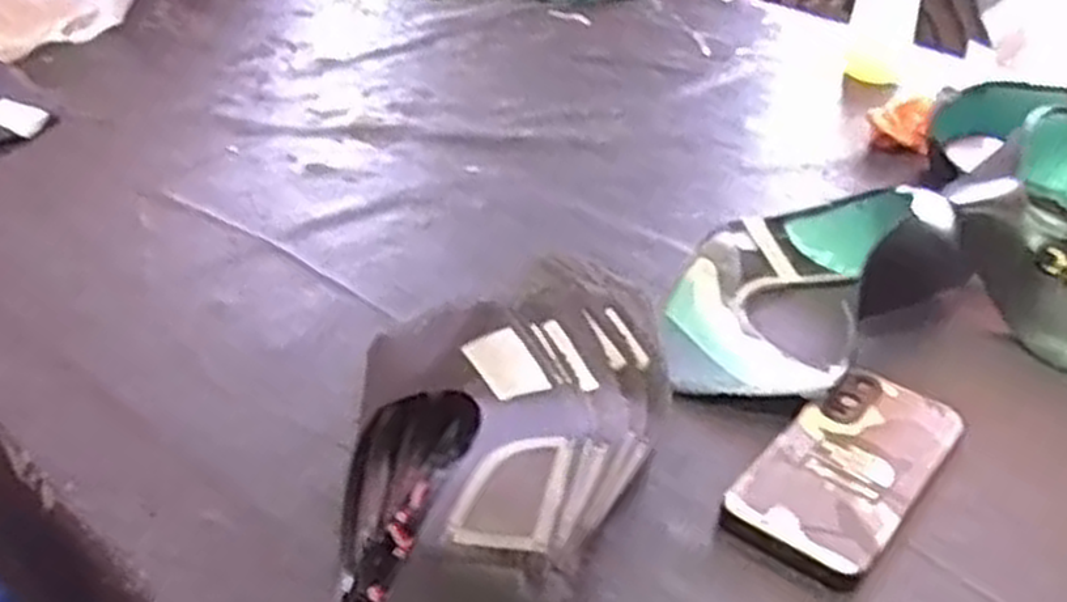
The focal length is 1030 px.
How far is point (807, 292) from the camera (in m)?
0.64
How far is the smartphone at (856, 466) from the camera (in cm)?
56.2
